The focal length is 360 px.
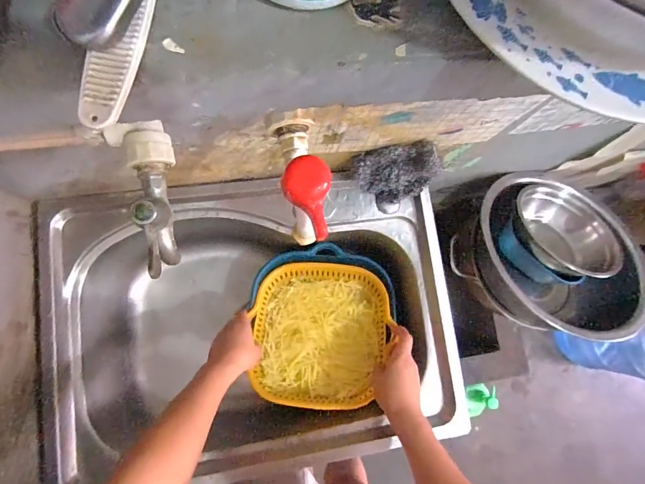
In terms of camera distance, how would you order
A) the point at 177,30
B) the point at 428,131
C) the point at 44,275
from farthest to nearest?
1. the point at 44,275
2. the point at 428,131
3. the point at 177,30

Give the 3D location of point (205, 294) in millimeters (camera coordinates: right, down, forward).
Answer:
(-227, 102, 705)

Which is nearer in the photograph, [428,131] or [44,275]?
[428,131]

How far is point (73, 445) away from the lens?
503 mm

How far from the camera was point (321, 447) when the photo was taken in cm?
56.5

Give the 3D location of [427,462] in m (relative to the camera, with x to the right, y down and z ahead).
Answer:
(0.123, 0.258, 0.416)

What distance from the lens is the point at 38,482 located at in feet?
1.52

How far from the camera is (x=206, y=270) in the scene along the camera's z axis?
70.7 centimetres

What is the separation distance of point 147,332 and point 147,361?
50mm

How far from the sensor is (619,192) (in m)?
0.96

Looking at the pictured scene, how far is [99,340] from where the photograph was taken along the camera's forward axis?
1.934 ft

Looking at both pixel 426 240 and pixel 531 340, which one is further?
pixel 531 340

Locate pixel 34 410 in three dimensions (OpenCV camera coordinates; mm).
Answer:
(-377, 221, 479)

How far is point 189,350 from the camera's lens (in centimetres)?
67.9

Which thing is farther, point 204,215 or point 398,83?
point 204,215

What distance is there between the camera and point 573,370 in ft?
4.63

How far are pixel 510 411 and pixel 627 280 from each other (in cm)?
95.6

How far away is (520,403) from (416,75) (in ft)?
5.14

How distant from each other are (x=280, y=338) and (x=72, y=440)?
1.048 ft

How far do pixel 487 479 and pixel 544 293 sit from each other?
106.5cm

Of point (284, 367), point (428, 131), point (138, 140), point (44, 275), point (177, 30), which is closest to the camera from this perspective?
point (177, 30)

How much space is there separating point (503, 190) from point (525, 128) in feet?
0.69

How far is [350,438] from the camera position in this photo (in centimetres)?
55.6
